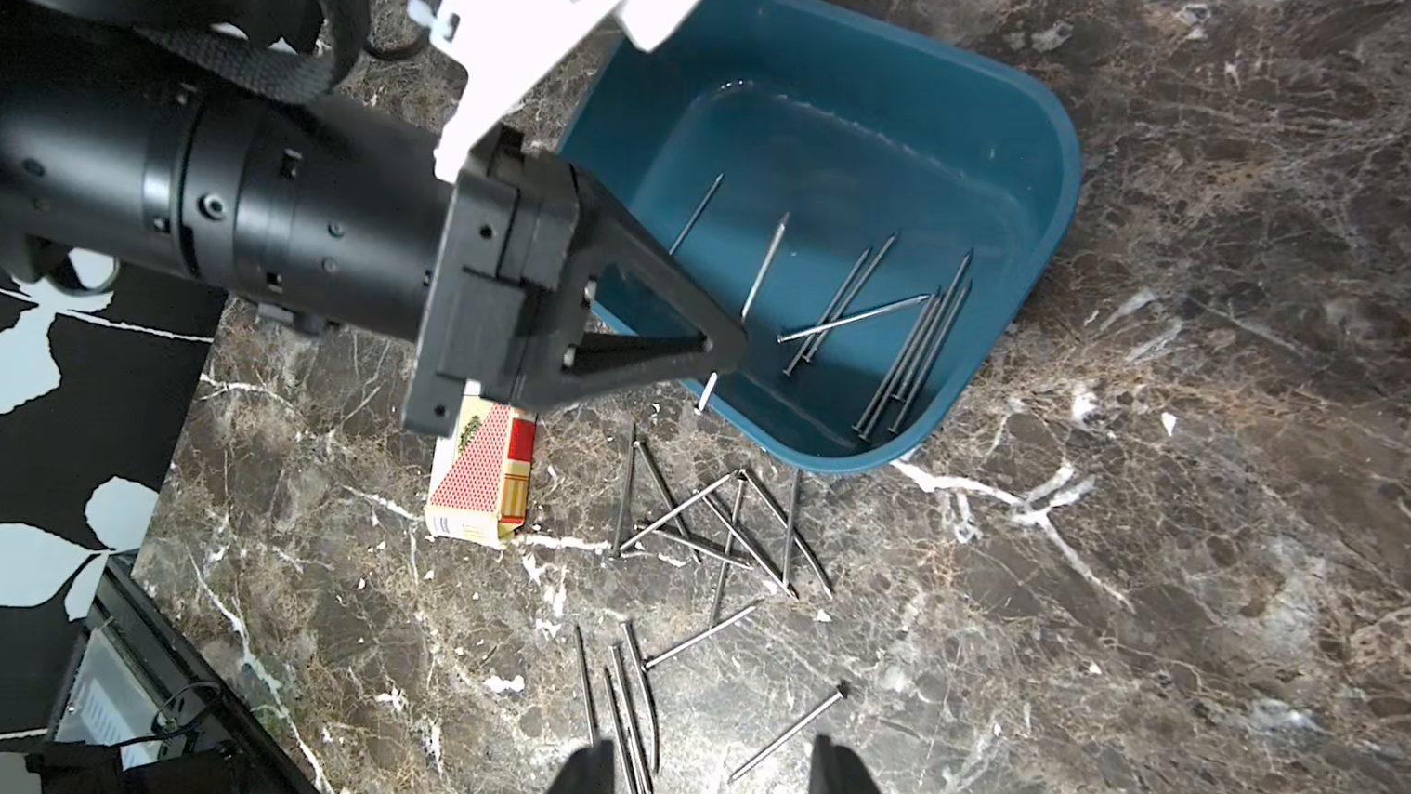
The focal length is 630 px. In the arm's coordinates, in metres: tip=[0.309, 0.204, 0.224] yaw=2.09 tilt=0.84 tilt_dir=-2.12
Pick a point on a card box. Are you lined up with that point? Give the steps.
Card box: at (486, 470)
Going straight down, the gripper lands at: (933, 648)
Offset right in the image ≈ -0.254 m
Offset up in the image ≈ 0.088 m
Image right, in the arm's axes = (cos(yaw), sin(yaw)) = (cos(2.09), sin(2.09)) = (-0.496, 0.868)
Image up, in the arm's axes = (-sin(yaw), cos(yaw)) = (-0.868, -0.496)
Move = offset right * image right + offset up * image up = -0.254 * (-0.496, 0.868) + 0.088 * (-0.868, -0.496) = (0.050, -0.264) m
Goal = tip + move = (0.309, 0.204) + (0.050, -0.264) = (0.359, -0.060) m
Distance to move = sqrt(0.050^2 + (-0.264)^2) = 0.269 m
Lined up (within 0.02 m)? 0.269 >= 0.02, so no
